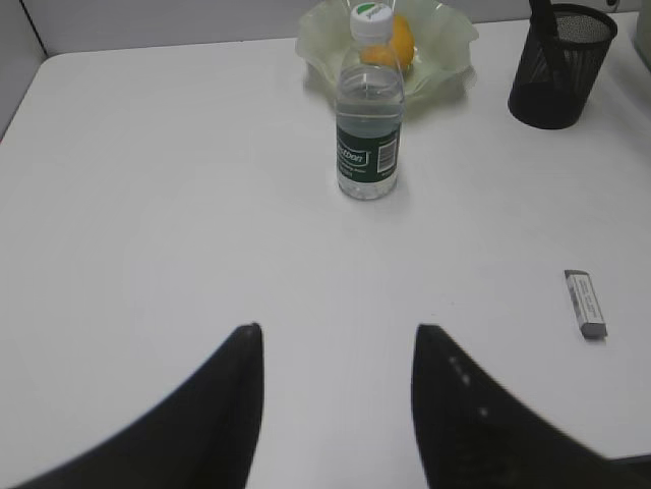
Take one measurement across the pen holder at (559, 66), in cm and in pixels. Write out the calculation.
True span ≈ 7.5 cm
Opposite edges: (524, 50), (593, 81)
Span in pixels = √((593 - 524)² + (81 - 50)²) = 76 px
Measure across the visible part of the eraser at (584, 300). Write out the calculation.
True span ≈ 5.7 cm
Opposite edges: (575, 270), (596, 338)
Span in pixels = √((596 - 575)² + (338 - 270)²) = 71 px
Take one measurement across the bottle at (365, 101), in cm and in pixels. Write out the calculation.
True span ≈ 5.5 cm
Opposite edges: (336, 101), (403, 101)
Span in pixels = 403 - 336 = 67 px
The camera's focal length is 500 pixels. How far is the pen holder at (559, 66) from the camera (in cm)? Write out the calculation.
Depth = focal length × true span / span in pixels = 500 × 7.5 / 76 = 49.3 cm
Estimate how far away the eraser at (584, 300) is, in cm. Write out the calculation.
Depth = focal length × true span / span in pixels = 500 × 5.7 / 71 = 40.1 cm
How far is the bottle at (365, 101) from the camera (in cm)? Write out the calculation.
Depth = focal length × true span / span in pixels = 500 × 5.5 / 67 = 41.0 cm
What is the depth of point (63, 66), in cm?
65.3
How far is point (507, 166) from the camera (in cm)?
50.9
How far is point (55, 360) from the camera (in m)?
0.378
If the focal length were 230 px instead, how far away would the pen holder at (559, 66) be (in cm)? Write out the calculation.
Depth = focal length × true span / span in pixels = 230 × 7.5 / 76 = 22.7 cm
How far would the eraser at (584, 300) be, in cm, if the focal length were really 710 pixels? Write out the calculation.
Depth = focal length × true span / span in pixels = 710 × 5.7 / 71 = 57.0 cm
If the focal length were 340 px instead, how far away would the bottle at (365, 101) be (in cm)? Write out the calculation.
Depth = focal length × true span / span in pixels = 340 × 5.5 / 67 = 27.9 cm
